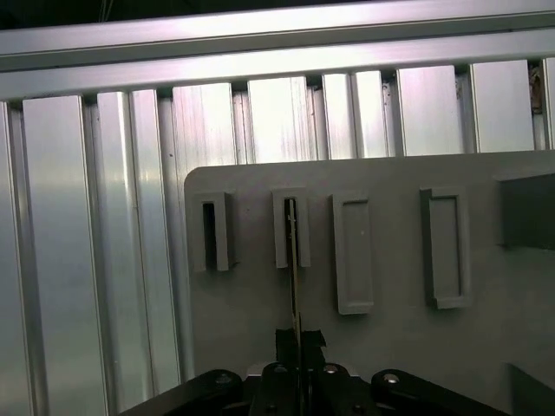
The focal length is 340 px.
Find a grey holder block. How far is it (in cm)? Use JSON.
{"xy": [444, 207], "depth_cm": 16.4}
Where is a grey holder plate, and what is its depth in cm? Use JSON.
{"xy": [413, 288], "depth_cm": 17.2}
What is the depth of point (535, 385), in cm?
15.5
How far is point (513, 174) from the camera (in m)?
0.173
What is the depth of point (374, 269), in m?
0.171
